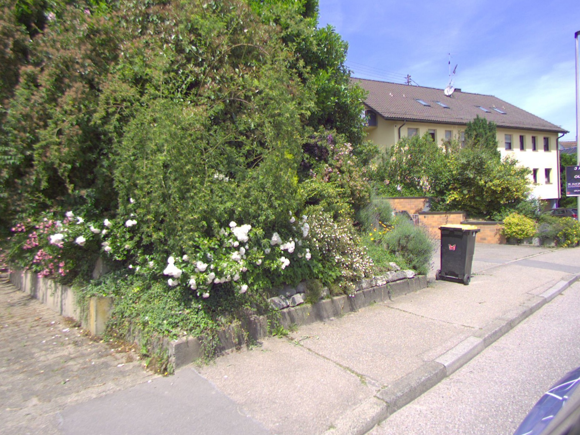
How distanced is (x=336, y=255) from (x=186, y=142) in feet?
8.00

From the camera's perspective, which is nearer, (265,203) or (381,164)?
(265,203)

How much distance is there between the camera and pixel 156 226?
352cm

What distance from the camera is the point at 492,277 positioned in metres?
7.77

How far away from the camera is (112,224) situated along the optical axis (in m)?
3.99

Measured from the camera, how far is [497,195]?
17.0 metres

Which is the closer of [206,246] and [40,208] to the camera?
[206,246]

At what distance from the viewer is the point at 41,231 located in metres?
4.24

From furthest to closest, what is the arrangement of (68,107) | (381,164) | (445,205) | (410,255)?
(381,164), (445,205), (410,255), (68,107)

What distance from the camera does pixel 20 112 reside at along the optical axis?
144 inches

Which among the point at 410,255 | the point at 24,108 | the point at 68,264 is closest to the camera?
the point at 24,108

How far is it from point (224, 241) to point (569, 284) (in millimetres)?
7268

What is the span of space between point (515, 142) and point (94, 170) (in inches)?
1393

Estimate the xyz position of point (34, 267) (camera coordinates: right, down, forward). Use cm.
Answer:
(-318, 60, 435)

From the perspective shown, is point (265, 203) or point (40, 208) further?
point (40, 208)

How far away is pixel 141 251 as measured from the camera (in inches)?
156

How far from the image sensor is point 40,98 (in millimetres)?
3854

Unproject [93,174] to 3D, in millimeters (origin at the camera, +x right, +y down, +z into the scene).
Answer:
(-2346, -490, 4207)

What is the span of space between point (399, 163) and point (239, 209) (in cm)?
1953

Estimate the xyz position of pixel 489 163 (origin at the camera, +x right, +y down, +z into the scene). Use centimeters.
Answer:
(893, -234, 1719)

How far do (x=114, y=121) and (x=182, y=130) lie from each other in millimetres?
714

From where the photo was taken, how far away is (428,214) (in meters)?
18.4

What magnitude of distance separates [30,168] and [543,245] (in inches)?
684
